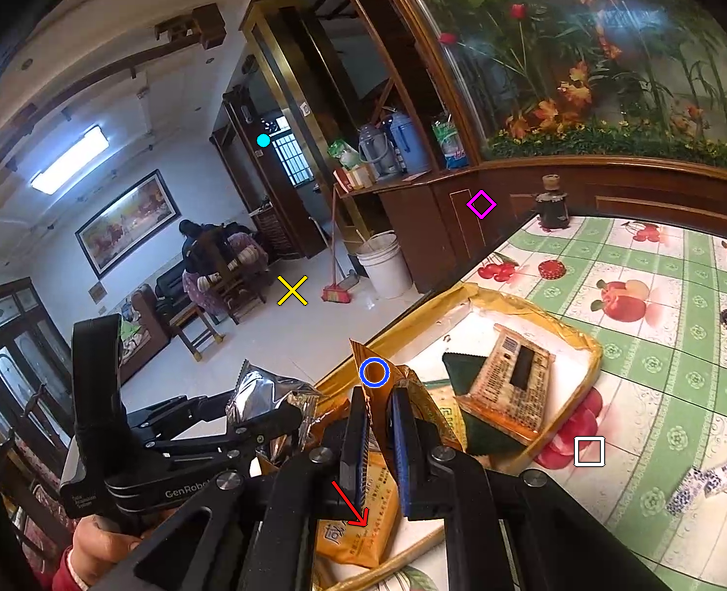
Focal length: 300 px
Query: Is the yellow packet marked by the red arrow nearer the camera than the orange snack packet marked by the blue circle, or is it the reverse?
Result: The orange snack packet is in front.
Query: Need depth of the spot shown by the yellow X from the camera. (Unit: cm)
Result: Looks like 308.2cm.
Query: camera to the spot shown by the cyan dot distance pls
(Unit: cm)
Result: Depth: 329.2cm.
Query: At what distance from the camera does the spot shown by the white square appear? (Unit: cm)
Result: 15.8cm, roughly.
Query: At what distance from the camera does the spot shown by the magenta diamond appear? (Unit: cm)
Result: The depth is 135.9cm.
